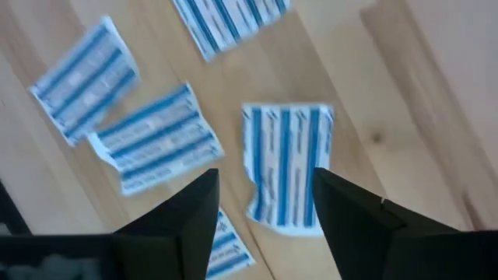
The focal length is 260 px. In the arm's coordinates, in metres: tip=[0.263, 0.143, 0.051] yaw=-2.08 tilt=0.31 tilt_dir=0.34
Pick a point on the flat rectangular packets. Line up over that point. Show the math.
Flat rectangular packets: at (288, 168)
Where the gripper would land: (285, 154)
Offset right in the picture ≈ 0.003 m
Offset up in the picture ≈ -0.009 m
Picture right, in the arm's axes = (cos(yaw), sin(yaw)) = (cos(-2.08), sin(-2.08)) = (-0.487, -0.873)
Picture up, in the arm's axes = (-sin(yaw), cos(yaw)) = (0.873, -0.487)
Move = offset right · picture right + offset up · picture up = 0.003 · (-0.487, -0.873) + (-0.009) · (0.873, -0.487) = (-0.009, 0.002) m
Target = tip + move = (0.263, 0.143) + (-0.009, 0.002) = (0.254, 0.145) m
Length of the move = √((-0.009)² + 0.002²) = 0.009 m
Lined up to begin with (within 0.02 m)? 0.009 < 0.02, so yes
